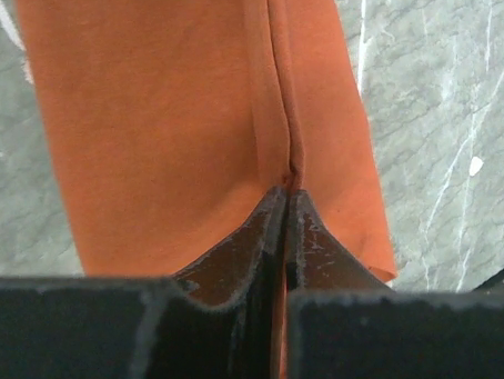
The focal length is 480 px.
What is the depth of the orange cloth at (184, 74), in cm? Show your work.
Real span ≈ 10.9 cm
Edges: (41, 109), (343, 37)
Span in pixels = √((343 - 41)² + (109 - 37)²) = 310 px
Depth = focal length · real span / span in pixels = 480 · 10.9 / 310 = 16.9 cm
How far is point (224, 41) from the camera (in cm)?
17.0
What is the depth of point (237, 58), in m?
0.172
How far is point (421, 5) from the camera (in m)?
0.216
